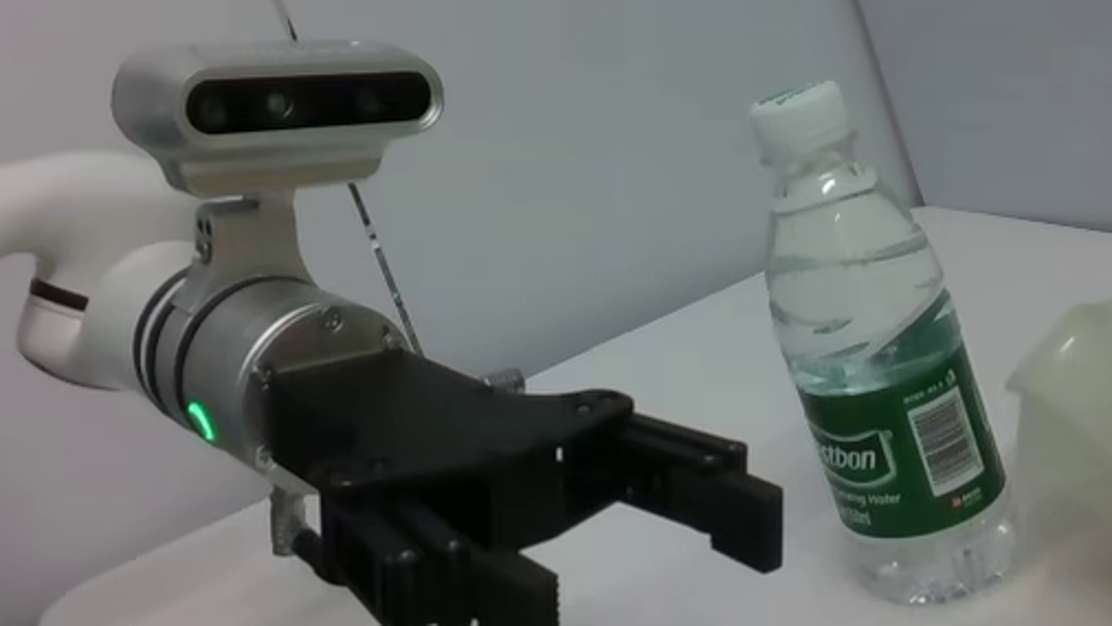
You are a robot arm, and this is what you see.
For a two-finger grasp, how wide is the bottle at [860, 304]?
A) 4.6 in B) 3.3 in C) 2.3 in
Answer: C
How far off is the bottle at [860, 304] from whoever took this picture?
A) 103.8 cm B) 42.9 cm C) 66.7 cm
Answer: B
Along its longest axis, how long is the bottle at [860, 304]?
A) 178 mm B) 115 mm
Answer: A
